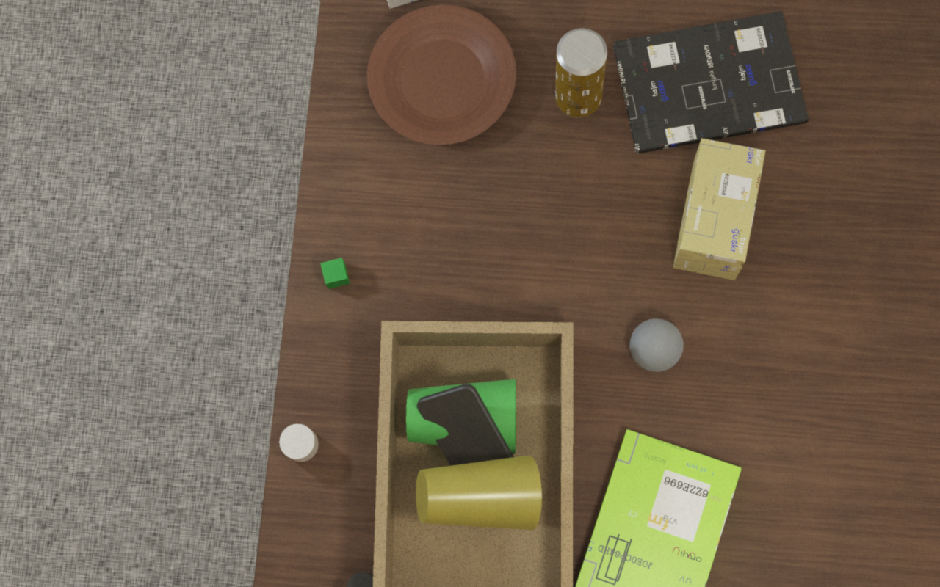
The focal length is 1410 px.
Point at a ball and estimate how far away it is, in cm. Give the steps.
Location: (656, 345)
Edges: (637, 326), (674, 363)
Size in pixels = √((674 − 637)² + (363 − 326)²) = 52 px
Actual size ≈ 5.5 cm
Distance from the camera = focal length × actual size ÷ size in pixels = 1410 × 5.5 ÷ 52 = 149.1 cm
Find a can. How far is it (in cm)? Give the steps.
Location: (580, 72)
Edges: (556, 71), (604, 74)
Size in pixels = √((604 − 556)² + (74 − 71)²) = 48 px
Actual size ≈ 5.1 cm
Distance from the camera = focal length × actual size ÷ size in pixels = 1410 × 5.1 ÷ 48 = 149.8 cm
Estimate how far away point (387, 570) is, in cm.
143.5
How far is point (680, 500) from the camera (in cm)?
146.1
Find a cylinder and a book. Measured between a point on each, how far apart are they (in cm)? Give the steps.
Cylinder: pixel (299, 442), depth ≈ 149.7 cm
Book: pixel (709, 82), depth ≈ 158.4 cm
Offset in the image plane ≈ 60.1 cm
Depth offset = 158.4 − 149.7 = 8.7 cm
Distance = √(offset in the image plane² + depth offset²) = √(60.1² + 8.7²) = 60.7 cm
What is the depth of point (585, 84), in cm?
149.3
